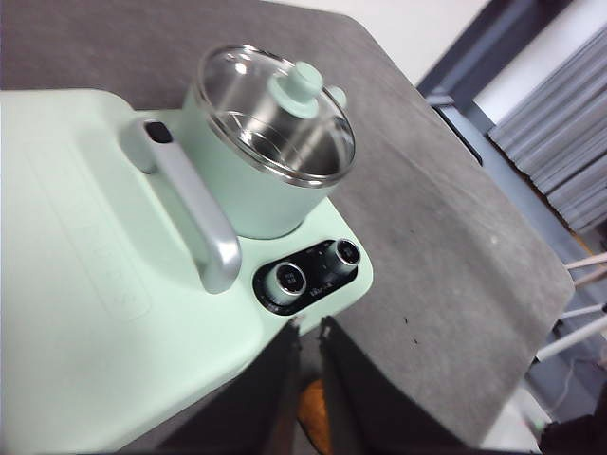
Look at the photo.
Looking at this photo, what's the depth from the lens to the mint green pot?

41.3 centimeters

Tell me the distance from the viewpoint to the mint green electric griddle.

25.4 centimeters

